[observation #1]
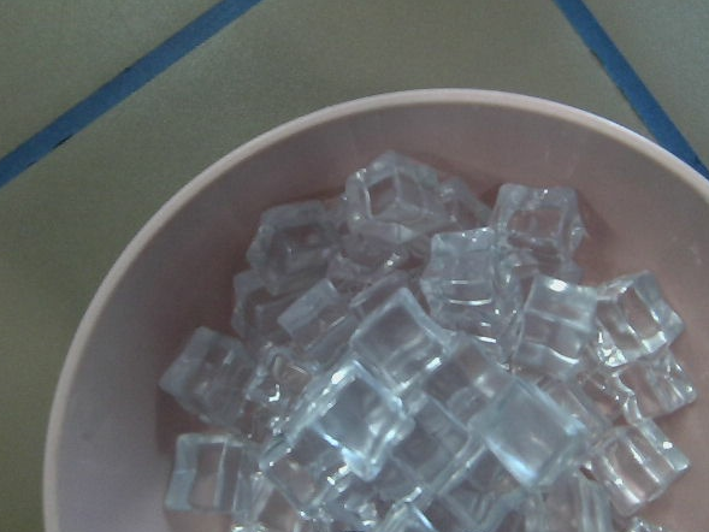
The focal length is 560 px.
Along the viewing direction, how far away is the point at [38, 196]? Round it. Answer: Approx. 24 cm
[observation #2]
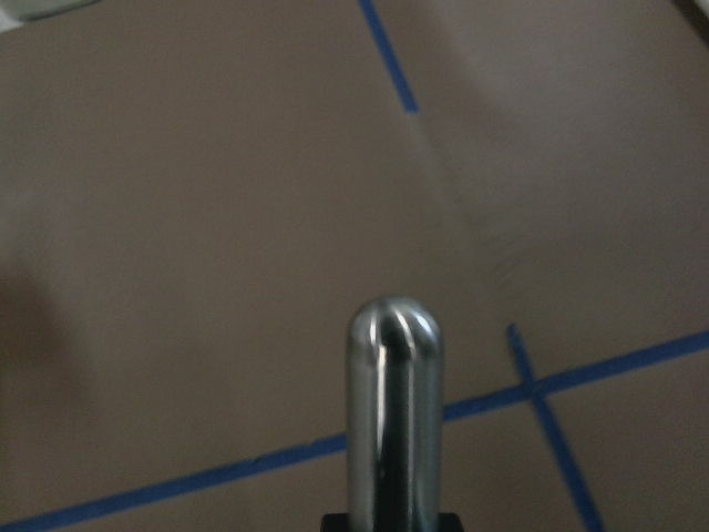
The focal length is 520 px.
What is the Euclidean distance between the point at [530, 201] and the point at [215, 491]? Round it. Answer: Approx. 27 cm
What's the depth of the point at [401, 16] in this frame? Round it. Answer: Approx. 43 cm
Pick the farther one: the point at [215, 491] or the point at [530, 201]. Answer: The point at [530, 201]
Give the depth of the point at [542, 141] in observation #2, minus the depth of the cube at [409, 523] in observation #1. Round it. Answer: 19 cm
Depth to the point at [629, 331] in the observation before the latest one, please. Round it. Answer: Approx. 18 cm
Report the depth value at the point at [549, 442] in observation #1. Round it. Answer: Approx. 16 cm
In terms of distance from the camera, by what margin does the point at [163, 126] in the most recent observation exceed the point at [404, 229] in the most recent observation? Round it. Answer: Approx. 6 cm
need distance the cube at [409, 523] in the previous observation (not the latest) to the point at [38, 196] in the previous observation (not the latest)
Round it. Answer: Approx. 20 cm
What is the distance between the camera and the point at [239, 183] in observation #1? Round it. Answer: Approx. 15 cm
